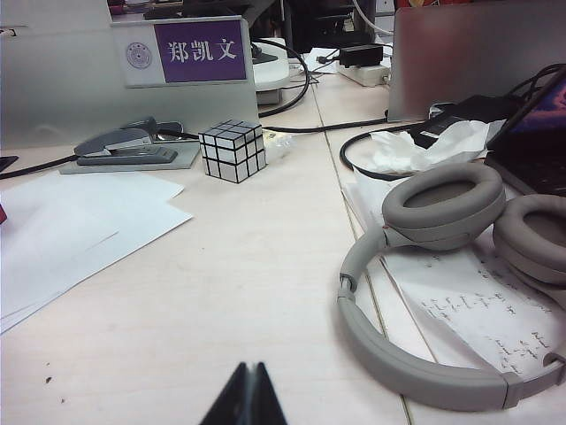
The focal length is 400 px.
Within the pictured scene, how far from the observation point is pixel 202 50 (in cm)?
56.9

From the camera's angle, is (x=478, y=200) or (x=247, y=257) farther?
(x=247, y=257)

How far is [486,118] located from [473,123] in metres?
0.13

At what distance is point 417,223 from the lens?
0.32 metres

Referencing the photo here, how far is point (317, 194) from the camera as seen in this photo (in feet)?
1.50

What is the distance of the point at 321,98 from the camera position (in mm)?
769

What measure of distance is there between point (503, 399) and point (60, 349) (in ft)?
0.94

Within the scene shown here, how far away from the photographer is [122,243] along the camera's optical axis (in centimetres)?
39.9

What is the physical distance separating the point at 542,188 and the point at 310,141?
0.30m

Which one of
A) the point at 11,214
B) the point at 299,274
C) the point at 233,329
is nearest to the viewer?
the point at 233,329

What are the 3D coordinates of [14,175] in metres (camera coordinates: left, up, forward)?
(0.377, 0.049, 0.556)

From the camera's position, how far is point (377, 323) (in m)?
0.29

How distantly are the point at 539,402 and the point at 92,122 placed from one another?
25.76 inches

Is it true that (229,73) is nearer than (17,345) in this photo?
No

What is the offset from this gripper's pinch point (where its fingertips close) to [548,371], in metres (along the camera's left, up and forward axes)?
(-0.150, -0.049, 0.122)

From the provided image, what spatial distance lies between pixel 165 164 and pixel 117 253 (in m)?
0.19

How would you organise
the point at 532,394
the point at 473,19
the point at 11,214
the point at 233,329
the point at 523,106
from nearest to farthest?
the point at 532,394
the point at 233,329
the point at 523,106
the point at 11,214
the point at 473,19

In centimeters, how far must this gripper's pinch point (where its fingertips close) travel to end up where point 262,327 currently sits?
20.4

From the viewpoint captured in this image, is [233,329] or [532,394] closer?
[532,394]

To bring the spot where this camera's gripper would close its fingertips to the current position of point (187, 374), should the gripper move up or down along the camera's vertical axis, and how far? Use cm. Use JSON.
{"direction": "down", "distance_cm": 7.0}

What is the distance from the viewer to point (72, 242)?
40.5 centimetres

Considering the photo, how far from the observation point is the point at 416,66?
59.2cm

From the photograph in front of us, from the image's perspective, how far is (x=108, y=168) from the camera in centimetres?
54.7

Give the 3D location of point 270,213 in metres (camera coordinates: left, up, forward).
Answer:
(0.019, -0.003, 0.427)

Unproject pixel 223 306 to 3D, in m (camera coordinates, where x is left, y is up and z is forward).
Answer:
(0.051, -0.075, 0.314)

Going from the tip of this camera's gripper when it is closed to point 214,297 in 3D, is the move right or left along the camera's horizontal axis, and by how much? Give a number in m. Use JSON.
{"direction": "left", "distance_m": 0.050}

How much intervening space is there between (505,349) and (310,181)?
11.08 inches
